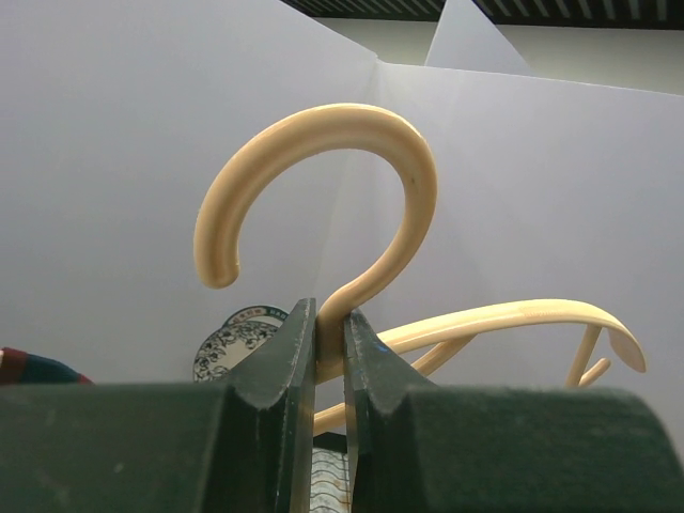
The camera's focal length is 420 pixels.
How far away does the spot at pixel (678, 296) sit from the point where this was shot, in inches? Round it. 26
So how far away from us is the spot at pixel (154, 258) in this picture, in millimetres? 792
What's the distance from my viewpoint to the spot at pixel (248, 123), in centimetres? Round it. 83
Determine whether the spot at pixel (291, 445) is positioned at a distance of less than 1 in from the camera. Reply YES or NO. NO
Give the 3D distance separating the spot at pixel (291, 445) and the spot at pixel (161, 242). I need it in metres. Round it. 0.80
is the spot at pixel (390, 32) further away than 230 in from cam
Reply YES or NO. NO
